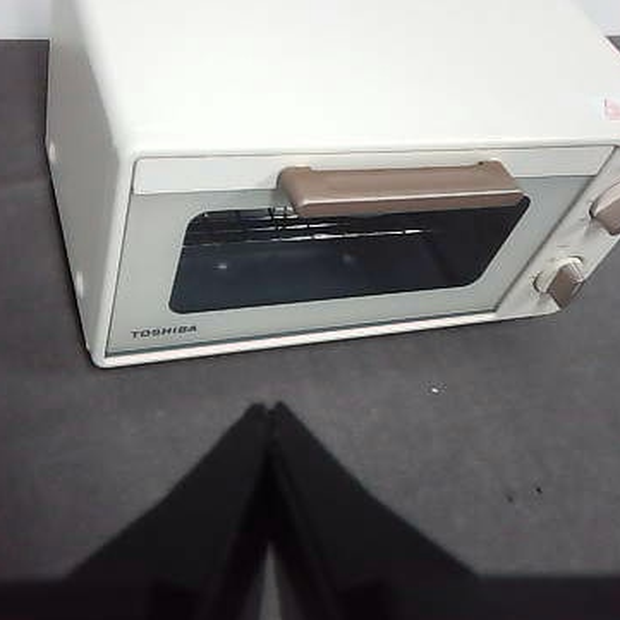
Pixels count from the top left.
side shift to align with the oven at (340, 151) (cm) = 3.6 to the right
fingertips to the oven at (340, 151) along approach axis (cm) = 28.2
